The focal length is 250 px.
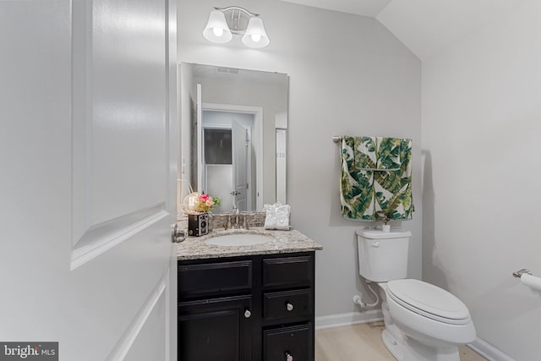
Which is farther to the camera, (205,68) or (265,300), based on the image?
(205,68)

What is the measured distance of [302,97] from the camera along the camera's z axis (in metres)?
1.92

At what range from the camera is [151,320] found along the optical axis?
0.62 meters

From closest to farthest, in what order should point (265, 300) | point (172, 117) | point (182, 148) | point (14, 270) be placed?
point (14, 270), point (172, 117), point (265, 300), point (182, 148)

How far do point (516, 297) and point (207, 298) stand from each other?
70.7 inches

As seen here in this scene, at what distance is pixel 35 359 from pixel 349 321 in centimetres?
219

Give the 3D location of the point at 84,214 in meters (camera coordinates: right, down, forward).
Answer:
(-0.25, 0.05, 0.33)

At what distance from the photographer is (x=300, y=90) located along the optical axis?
6.28 ft

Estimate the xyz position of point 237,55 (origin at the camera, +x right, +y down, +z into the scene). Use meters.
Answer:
(-0.24, -0.91, 1.80)

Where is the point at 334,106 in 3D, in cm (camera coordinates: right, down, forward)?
(51, -59, 199)

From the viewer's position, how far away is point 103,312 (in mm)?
375

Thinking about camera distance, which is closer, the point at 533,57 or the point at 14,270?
the point at 14,270

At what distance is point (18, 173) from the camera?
0.25 metres

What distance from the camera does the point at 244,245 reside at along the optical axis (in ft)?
4.75

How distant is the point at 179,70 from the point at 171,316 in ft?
4.93

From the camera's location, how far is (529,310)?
1404 mm

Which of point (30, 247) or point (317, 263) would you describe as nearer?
point (30, 247)

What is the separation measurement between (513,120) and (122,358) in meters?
2.16

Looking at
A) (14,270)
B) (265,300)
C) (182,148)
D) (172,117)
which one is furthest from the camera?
(182,148)

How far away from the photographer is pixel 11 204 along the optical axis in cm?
24

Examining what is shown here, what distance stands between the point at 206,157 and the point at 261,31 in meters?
0.95

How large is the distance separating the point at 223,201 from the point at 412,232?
1.65 m

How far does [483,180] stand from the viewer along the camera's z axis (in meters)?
1.68
